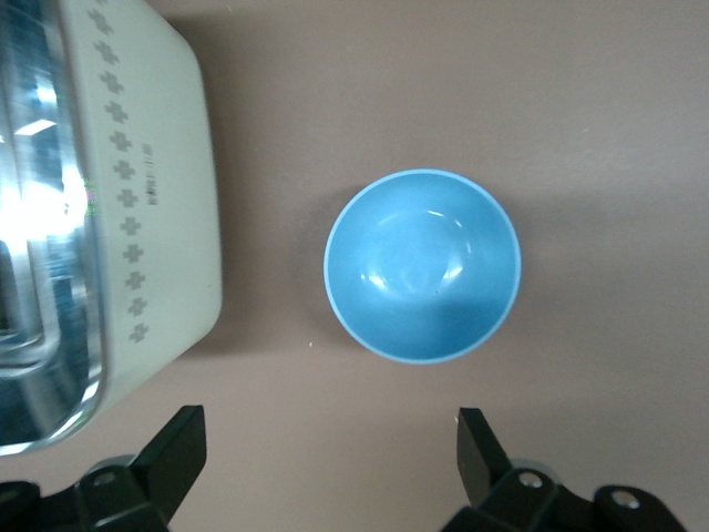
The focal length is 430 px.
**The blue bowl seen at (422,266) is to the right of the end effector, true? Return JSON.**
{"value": true}

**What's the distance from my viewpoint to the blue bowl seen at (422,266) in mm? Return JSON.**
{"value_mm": 333}

